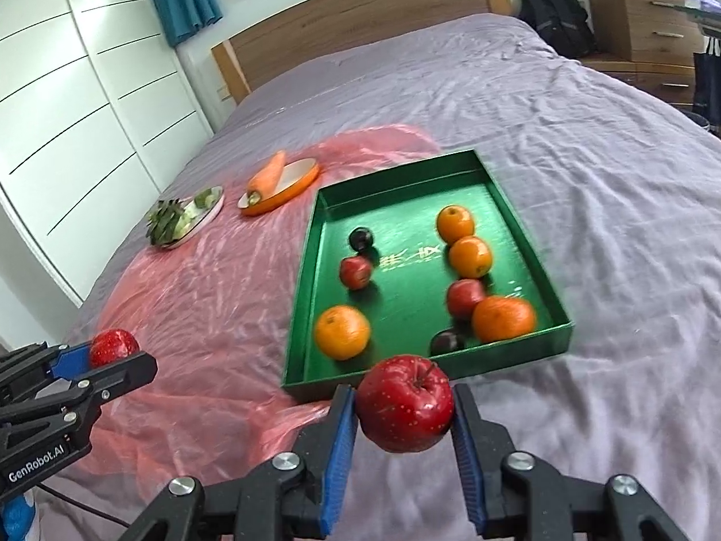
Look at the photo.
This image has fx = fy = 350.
Question: How far should the jaws open to grab the orange at 340,330? Round it.
Answer: 4 centimeters wide.

Question: The green tray — depth? Round it.
Answer: Depth: 44 centimeters.

Question: Compare the depth of the orange at 340,330 and the crinkled pink plastic sheet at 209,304. Which is farther?
Answer: The farther one is the crinkled pink plastic sheet.

Question: Estimate the real-world distance between the green tray at 398,203 and the orange at 340,330. Round it.
Answer: 22 centimeters

